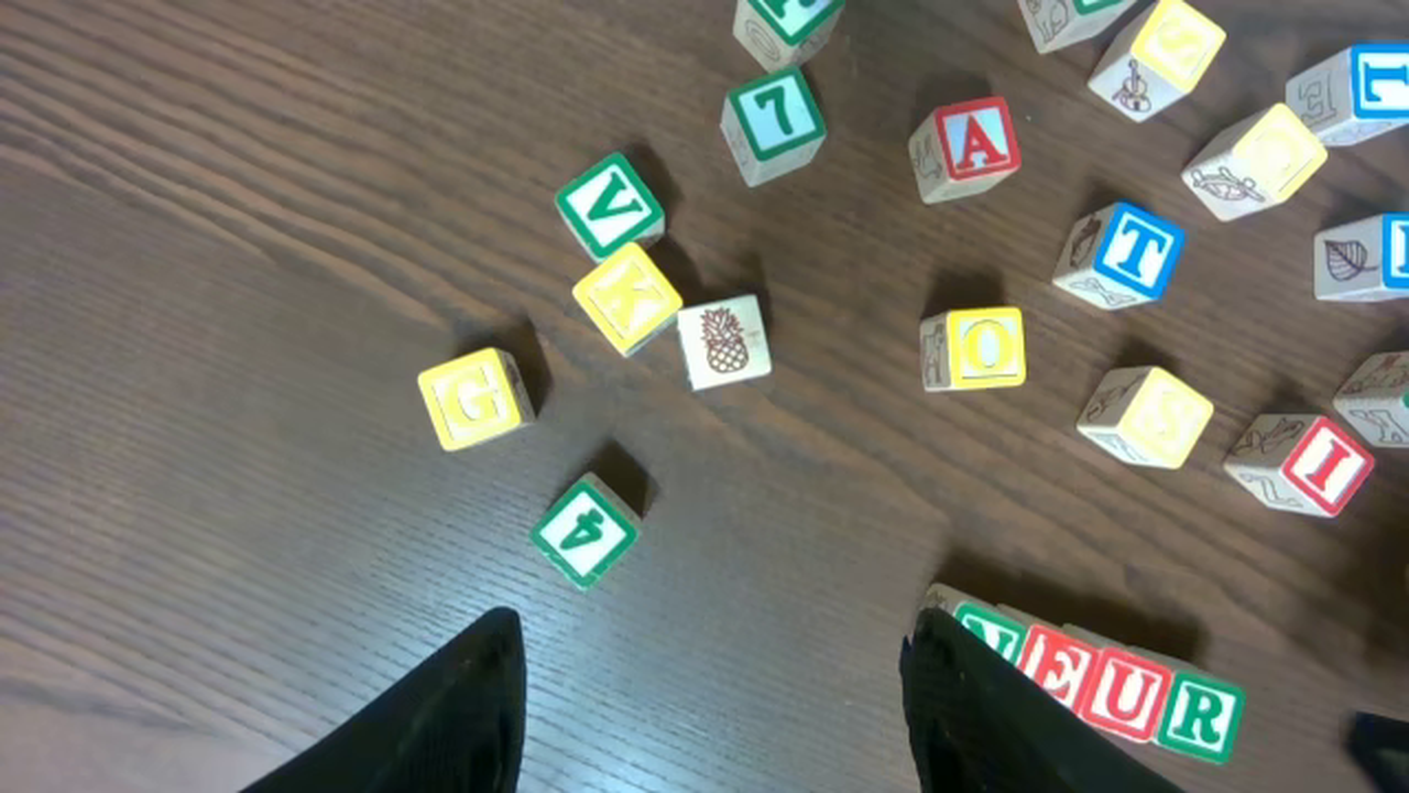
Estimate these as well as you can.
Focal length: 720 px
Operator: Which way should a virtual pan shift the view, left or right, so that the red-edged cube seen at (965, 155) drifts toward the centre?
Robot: right
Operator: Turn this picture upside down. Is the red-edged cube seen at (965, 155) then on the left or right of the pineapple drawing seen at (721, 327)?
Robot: left
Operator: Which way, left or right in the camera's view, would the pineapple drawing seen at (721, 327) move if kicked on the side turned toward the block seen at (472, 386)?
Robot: right
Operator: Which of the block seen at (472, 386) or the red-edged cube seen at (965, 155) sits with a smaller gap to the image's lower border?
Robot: the block
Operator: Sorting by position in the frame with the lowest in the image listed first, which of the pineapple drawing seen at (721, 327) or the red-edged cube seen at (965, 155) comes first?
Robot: the pineapple drawing
